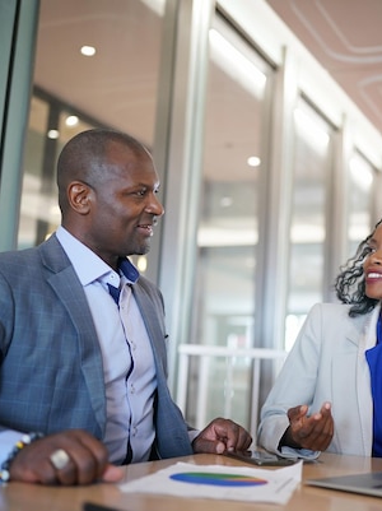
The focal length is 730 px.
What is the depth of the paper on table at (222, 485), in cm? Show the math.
Opposite edges: (120, 484), (299, 484)
True size: about 25.7 cm
Size in pixels = 299 - 120 = 179 px
Distance from the camera = focal length * true size / size in pixels = 730 * 25.7 / 179 = 104.8 cm
